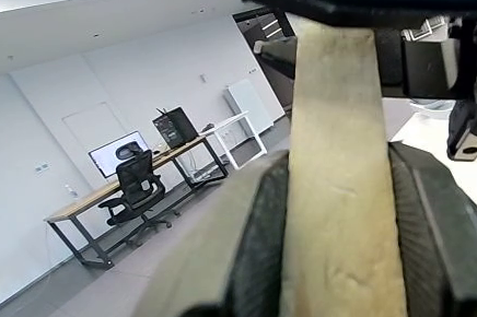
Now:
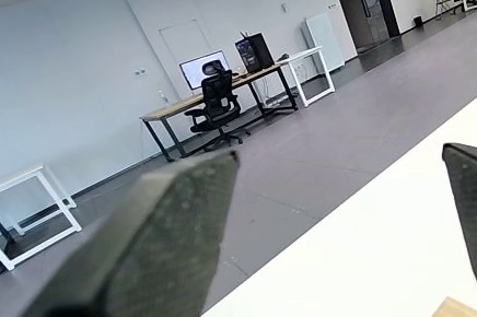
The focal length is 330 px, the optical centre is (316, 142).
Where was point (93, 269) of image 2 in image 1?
on the gripper
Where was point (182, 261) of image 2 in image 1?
on the gripper
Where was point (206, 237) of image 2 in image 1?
on the gripper
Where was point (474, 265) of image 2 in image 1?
on the gripper
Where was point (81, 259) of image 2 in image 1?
on the gripper
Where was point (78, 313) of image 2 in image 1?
on the gripper
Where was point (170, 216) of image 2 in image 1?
on the gripper
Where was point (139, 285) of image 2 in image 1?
on the gripper
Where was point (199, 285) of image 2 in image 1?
on the gripper
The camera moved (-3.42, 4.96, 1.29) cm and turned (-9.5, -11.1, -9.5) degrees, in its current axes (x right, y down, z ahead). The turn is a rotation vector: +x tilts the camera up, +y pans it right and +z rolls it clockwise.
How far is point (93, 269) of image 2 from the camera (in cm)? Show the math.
Match in image 1: it moves with the camera, so can't triangulate
Depth ≈ 5.1 cm
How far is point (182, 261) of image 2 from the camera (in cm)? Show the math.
Match in image 1: it moves with the camera, so can't triangulate
Depth ≈ 6.9 cm
